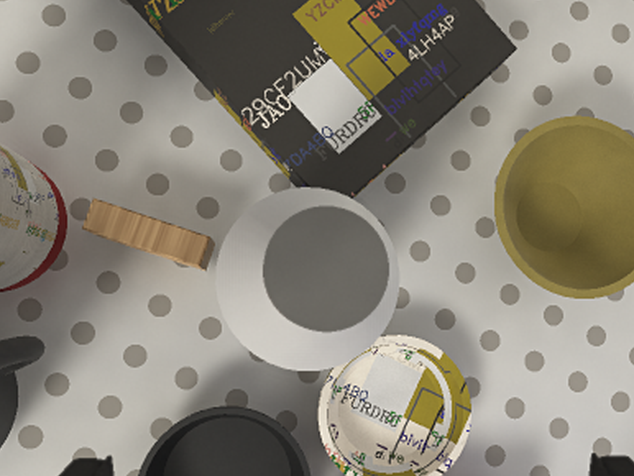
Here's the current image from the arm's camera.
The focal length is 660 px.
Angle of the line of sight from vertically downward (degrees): 8
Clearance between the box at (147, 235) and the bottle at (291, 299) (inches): 0.5
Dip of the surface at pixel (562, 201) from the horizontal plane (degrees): 0
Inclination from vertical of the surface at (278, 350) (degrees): 25
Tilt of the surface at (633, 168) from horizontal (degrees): 66
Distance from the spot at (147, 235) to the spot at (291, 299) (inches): 6.2
